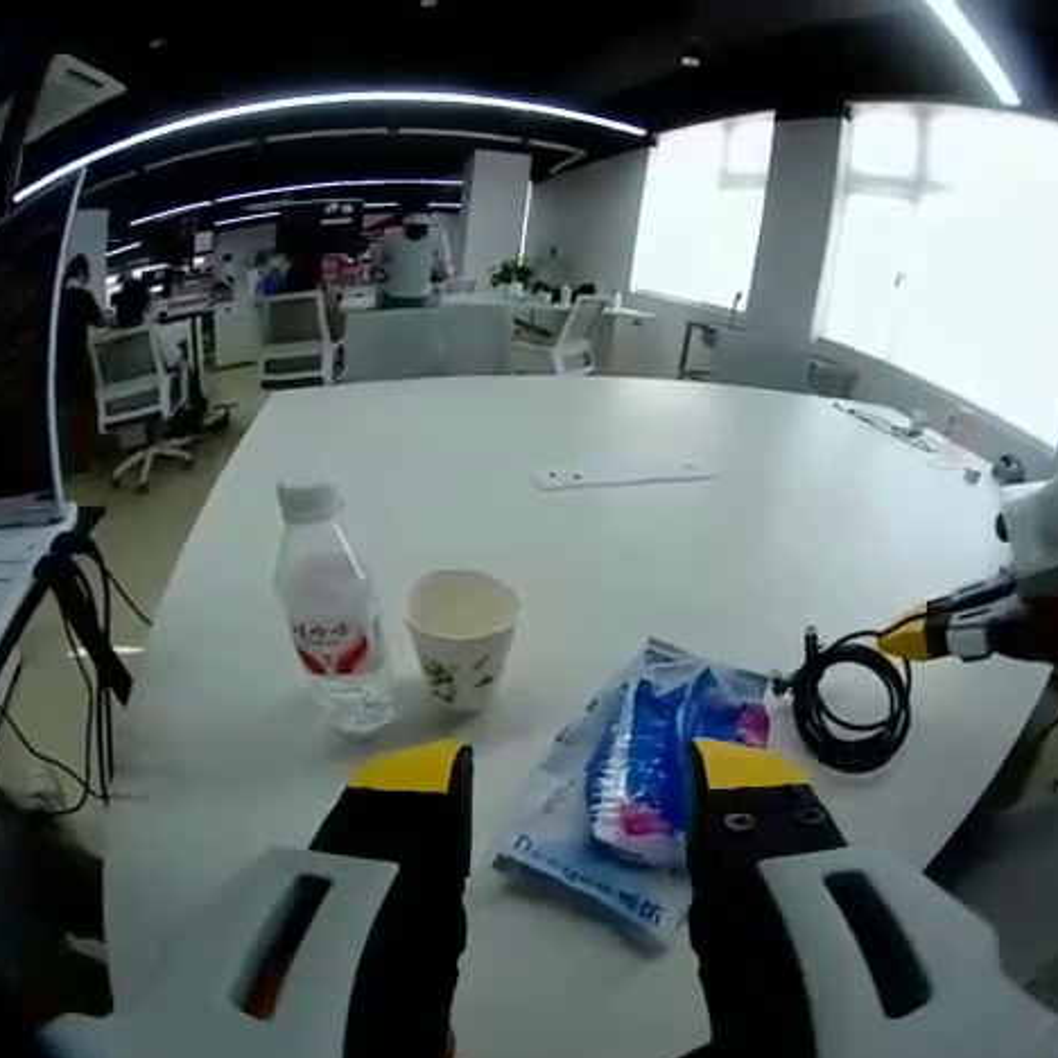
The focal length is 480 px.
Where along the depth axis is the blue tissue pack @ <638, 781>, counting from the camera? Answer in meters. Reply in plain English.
The estimated depth of the blue tissue pack @ <638, 781> from the camera is 0.25 m.
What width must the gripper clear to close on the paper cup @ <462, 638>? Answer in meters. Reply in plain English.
Measured across, the paper cup @ <462, 638> comes to 0.06 m.
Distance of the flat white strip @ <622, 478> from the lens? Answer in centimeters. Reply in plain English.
Seen from the camera, the flat white strip @ <622, 478> lies at a depth of 66 cm.
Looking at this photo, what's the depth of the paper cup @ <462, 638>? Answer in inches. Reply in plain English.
Looking through the camera, the paper cup @ <462, 638> is about 10 in away.
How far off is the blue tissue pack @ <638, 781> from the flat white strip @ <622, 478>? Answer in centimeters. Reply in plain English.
The 3D distance between the flat white strip @ <622, 478> and the blue tissue pack @ <638, 781> comes to 47 cm.
